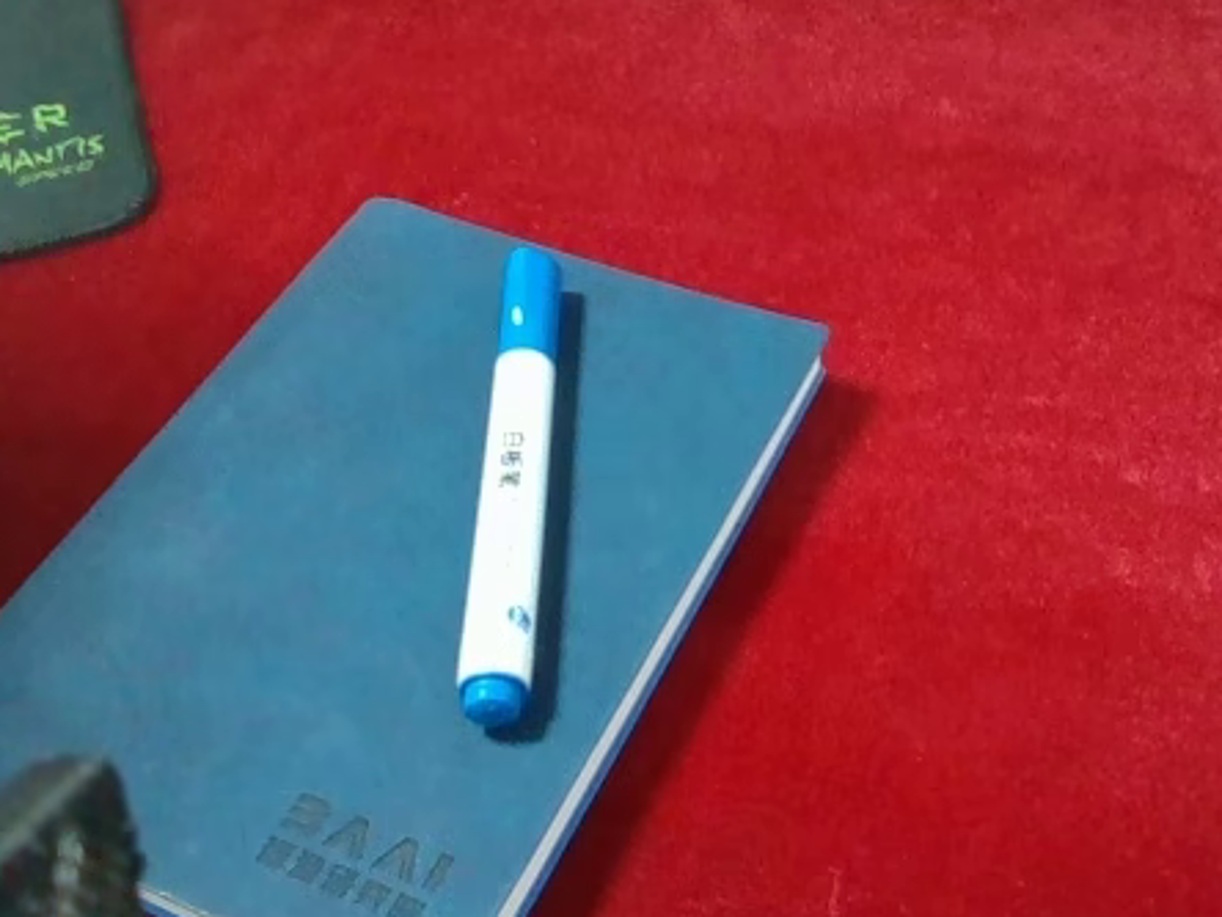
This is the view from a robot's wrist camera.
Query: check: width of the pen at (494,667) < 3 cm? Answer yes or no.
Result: Yes.
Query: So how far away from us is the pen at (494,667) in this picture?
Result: 37.6 cm.
